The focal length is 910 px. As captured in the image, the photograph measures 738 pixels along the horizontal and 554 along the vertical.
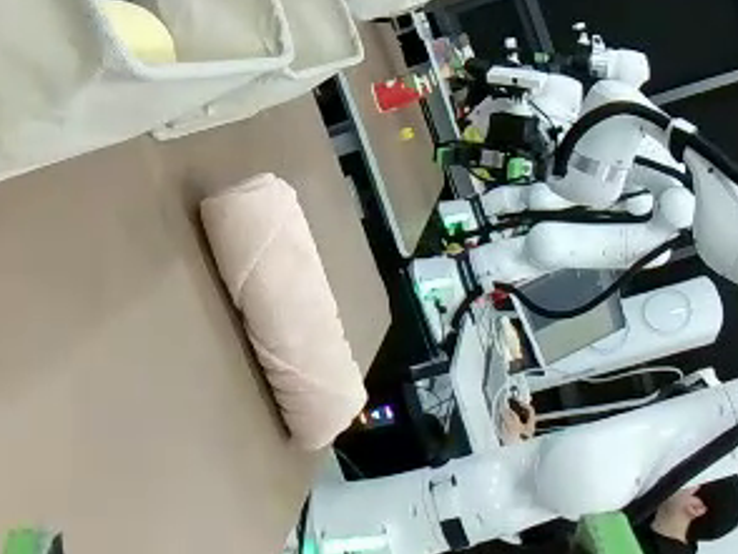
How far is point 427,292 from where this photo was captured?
7.246ft

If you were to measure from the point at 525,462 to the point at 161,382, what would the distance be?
2.044 ft

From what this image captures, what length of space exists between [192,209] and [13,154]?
0.324 metres

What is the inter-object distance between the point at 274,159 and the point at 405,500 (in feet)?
1.464

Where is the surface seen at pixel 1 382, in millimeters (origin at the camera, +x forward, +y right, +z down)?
(399, -171, 49)

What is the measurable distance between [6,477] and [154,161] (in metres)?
0.317

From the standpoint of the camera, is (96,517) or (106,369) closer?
(96,517)

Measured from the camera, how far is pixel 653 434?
99.3cm

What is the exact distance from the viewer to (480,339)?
8.819 ft

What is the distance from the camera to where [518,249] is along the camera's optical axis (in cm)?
220.6

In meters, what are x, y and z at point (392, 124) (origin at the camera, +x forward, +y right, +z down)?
(2.439, 0.067, -0.413)

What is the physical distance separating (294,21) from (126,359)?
472mm

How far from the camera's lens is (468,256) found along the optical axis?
88.66 inches

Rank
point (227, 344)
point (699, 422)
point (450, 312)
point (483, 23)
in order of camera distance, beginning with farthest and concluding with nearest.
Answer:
point (483, 23)
point (450, 312)
point (699, 422)
point (227, 344)

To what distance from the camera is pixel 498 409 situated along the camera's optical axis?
2.638 metres

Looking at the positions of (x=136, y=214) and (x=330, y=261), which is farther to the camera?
(x=330, y=261)

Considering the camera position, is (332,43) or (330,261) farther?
(330,261)

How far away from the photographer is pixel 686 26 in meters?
4.176

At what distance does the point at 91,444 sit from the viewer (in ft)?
1.497

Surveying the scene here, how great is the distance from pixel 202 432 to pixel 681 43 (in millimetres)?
4179

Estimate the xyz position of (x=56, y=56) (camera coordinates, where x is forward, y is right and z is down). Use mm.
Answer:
(318, -115, -82)

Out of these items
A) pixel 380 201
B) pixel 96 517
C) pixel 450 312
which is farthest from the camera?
pixel 450 312

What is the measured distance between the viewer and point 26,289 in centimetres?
44.3
